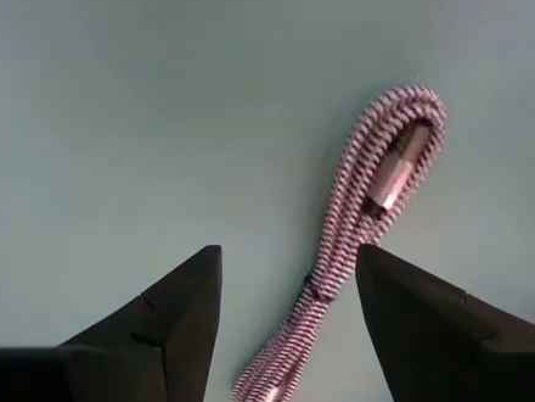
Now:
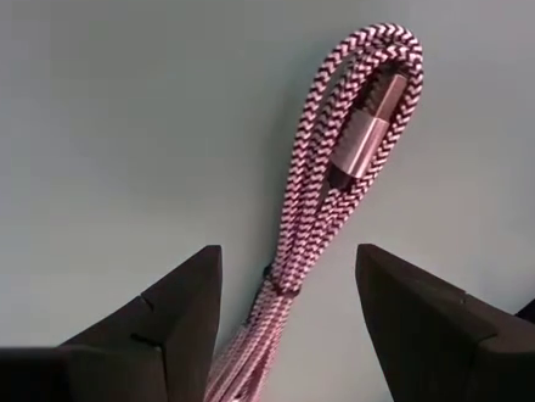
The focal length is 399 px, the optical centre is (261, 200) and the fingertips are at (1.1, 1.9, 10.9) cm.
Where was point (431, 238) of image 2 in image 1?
[459, 252]
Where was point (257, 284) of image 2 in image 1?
[298, 290]
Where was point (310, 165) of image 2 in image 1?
[349, 196]
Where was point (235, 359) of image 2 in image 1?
[276, 353]
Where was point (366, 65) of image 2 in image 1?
[397, 119]
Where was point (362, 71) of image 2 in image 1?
[394, 124]
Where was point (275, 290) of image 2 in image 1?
[313, 296]
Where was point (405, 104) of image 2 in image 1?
[428, 150]
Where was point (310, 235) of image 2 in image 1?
[346, 252]
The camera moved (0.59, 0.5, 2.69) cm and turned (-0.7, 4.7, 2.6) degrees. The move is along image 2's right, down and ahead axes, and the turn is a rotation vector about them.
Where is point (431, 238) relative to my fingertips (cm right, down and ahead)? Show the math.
Match in image 1: (459, 252)
Lens distortion: small, but the parallax is too slight for a reliable depth
Depth by eye ≈ 15.9 cm
Right of the camera = (x − centre x) × depth ÷ focal length = (431 − 261) × 15.9 ÷ 399 = 6.8 cm
Down from the camera = (y − centre y) × depth ÷ focal length = (238 − 200) × 15.9 ÷ 399 = 1.5 cm
Offset = (right, down, depth) − fingertips = (6.8, 1.5, 15.9) − (1.1, 1.9, 10.9) = (5.7, -0.4, 5.0) cm
Would closing now pinch that exact spot? no
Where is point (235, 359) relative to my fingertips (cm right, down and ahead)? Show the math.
Match in image 1: (276, 353)
Lens distortion: small
Without the rotation = (276, 353) rotated by (0.7, -4.7, -2.6) degrees = (250, 347)
Disparity in x = 250 − 235 = 15 px
Pixels from centre = 250 − 261 = -11 px
Depth = (focal length × move right − pixels from centre × move ahead) ÷ disparity = (399 × 0.59 − (-11) × 2.69) ÷ 15 = (235.41 − (-29.59)) ÷ 15 = 265 ÷ 15 = 17.7 cm
Right of the camera = (x − centre x) × depth ÷ focal length = (235 − 261) × 17.7 ÷ 399 = -1.2 cm
Down from the camera = (y − centre y) × depth ÷ focal length = (359 − 200) × 17.7 ÷ 399 = 7.1 cm
Offset = (right, down, depth) − fingertips = (-1.2, 7.1, 17.7) − (1.1, 1.9, 10.9) = (-2.3, 5.2, 6.8) cm
Would closing now pinch that exact spot? no
